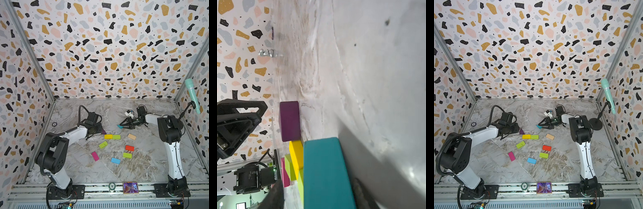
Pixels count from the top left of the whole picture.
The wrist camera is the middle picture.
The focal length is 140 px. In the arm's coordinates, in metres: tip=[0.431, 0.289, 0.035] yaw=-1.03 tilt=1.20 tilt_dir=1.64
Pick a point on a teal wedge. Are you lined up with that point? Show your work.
Teal wedge: pixel (324, 166)
Spot straight below the gripper: (348, 179)
Offset right in the picture ≈ 0.001 m
Offset up in the picture ≈ 0.012 m
Picture right, in the arm's axes = (cos(yaw), sin(yaw)) = (cos(-1.03), sin(-1.03)) = (0.515, -0.857)
Picture up, in the arm's axes = (-sin(yaw), cos(yaw)) = (0.857, 0.515)
Move = offset right * picture right + offset up * picture up = 0.001 * (0.515, -0.857) + 0.012 * (0.857, 0.515) = (0.011, 0.005) m
Goal = tip + move = (0.431, 0.289) + (0.011, 0.005) = (0.442, 0.294) m
Distance to move = sqrt(0.011^2 + 0.005^2) = 0.012 m
Lined up (within 0.02 m)? 0.012 < 0.02, so yes
